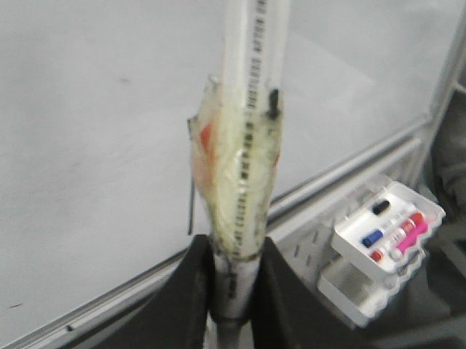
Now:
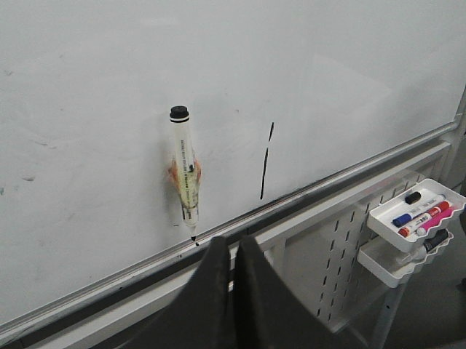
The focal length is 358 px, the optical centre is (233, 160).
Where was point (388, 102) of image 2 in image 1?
[371, 86]
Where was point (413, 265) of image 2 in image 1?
[384, 293]
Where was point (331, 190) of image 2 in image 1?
[292, 209]
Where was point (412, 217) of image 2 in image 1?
[384, 235]
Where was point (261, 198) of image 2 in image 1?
[190, 233]
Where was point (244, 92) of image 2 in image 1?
[142, 43]
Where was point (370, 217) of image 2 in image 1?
[336, 235]
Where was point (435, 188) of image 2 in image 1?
[404, 195]
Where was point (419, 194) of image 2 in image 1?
[388, 203]
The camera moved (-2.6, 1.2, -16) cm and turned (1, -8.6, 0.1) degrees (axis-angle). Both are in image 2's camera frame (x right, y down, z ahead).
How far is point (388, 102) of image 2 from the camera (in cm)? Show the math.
Match in image 1: (371, 86)
Lens distortion: small
Corrected for the turn = (371, 86) rotated by (-1, 8.6, -0.1) degrees = (436, 87)
Parallax in x = 436 − 388 = 48 px
Pixels from centre = 436 − 233 = 203 px
Depth = (focal length × move right − pixels from centre × move ahead) / parallax = (358 × (-2.6) − 203 × (-16)) / 48 = (-930.8 − (-3248)) / 48 = 2317.2 / 48 = 48.3 cm
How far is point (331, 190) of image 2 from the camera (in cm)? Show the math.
Match in image 1: (292, 209)
Lens distortion: small
Corrected for the turn = (292, 209) rotated by (-1, 8.6, -0.1) degrees = (349, 217)
Parallax in y = 217 − 190 = 27 px
Pixels from centre = 217 − 160 = 57 px
Depth = (focal length × move down − pixels from centre × move ahead) / parallax = (358 × 1.2 − 57 × (-16)) / 27 = (429.6 − (-912)) / 27 = 1341.6 / 27 = 49.7 cm
